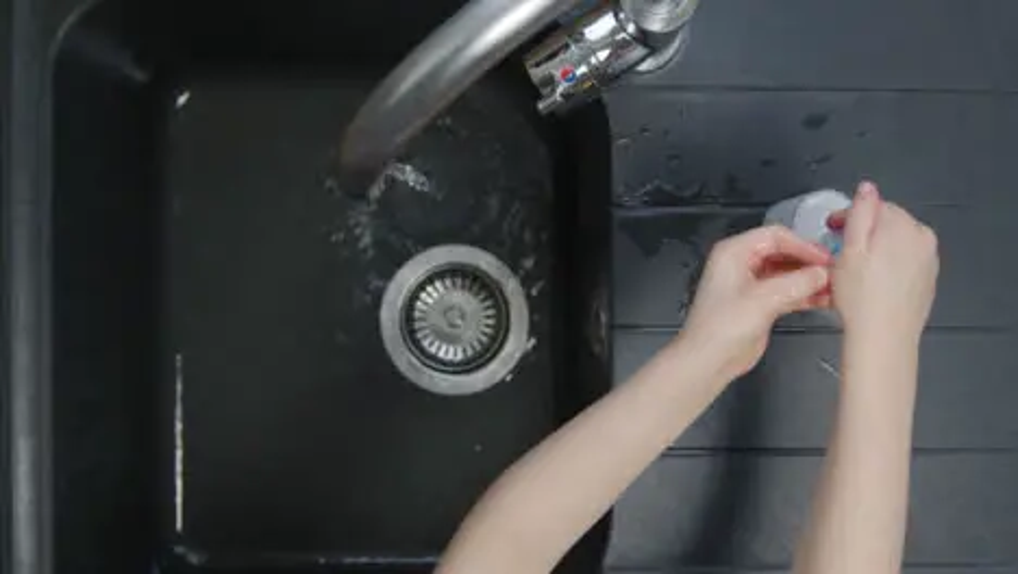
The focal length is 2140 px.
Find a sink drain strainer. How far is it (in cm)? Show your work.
Location: (455, 320)
Opposite edges: (427, 251), (483, 388)
Size in pixels = sqrt((483 - 427)**2 + (388 - 251)**2) = 148 px
Physical size ~ 11.2 cm
Depth = focal length * physical size / size in pixels = 2140 * 11.2 / 148 = 161.9 cm
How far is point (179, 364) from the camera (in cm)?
160.4
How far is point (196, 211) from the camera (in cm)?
160.6
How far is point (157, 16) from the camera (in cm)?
155.4
